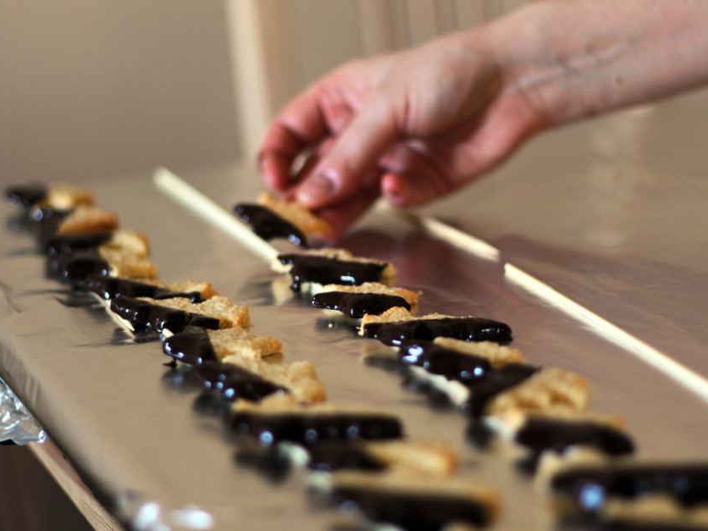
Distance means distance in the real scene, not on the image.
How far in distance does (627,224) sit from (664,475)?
27.7 inches

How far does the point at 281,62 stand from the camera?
2.89 meters

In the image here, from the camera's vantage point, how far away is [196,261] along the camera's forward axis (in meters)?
1.12

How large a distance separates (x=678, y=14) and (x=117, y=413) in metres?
0.98

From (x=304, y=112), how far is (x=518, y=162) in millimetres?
406

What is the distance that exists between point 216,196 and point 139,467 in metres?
0.87

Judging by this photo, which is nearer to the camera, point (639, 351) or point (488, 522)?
point (488, 522)

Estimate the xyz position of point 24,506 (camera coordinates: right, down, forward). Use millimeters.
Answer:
(-442, 323, 1139)

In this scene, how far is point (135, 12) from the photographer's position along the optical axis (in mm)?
3171

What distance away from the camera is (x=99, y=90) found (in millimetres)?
3159

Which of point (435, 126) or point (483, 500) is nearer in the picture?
point (483, 500)

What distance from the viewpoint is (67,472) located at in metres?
0.78

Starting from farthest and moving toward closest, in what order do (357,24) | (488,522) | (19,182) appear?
(357,24) → (19,182) → (488,522)

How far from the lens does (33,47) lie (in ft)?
9.81

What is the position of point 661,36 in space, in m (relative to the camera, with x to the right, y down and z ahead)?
(0.45, -0.33, 1.26)

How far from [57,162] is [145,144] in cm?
35

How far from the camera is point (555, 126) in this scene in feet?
4.62

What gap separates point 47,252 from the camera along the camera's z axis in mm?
1146

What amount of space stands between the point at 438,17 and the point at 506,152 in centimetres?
162

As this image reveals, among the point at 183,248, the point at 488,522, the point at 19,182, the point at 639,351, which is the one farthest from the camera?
the point at 19,182

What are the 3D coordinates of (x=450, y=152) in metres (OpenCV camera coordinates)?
(0.16, -0.19, 1.41)

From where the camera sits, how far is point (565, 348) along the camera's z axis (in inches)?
31.3

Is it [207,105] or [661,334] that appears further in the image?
[207,105]
